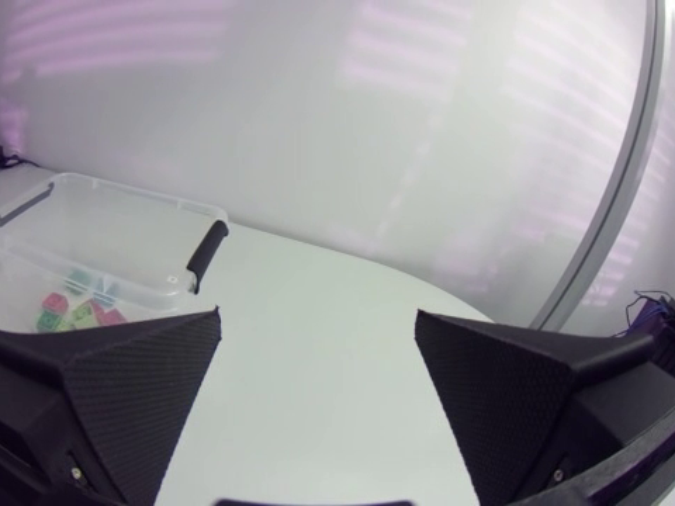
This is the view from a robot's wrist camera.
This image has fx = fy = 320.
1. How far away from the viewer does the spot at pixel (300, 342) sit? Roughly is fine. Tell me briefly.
The camera sees the spot at pixel (300, 342) at a depth of 19 inches.
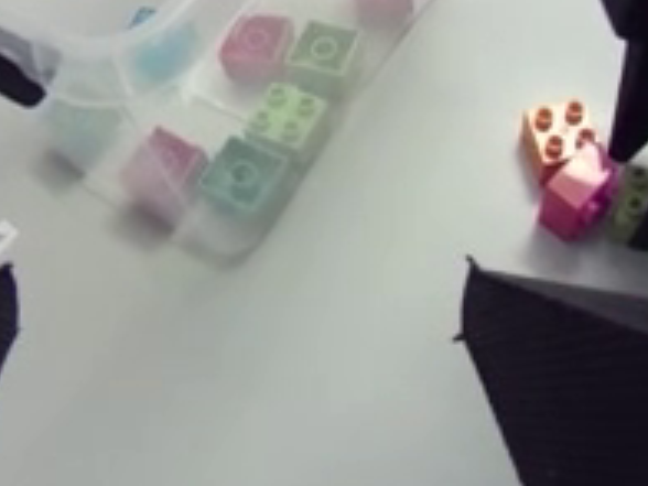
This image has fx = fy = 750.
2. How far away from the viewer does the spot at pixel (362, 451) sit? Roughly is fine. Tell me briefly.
The camera sees the spot at pixel (362, 451) at a depth of 12 inches.
